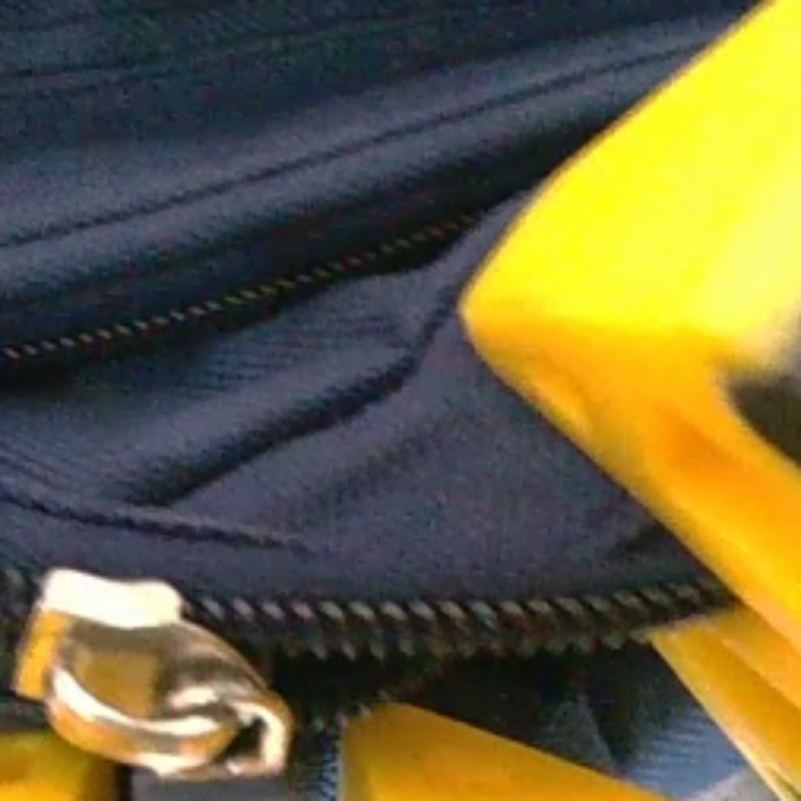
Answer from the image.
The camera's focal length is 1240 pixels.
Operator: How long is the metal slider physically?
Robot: It measures roughly 17mm.
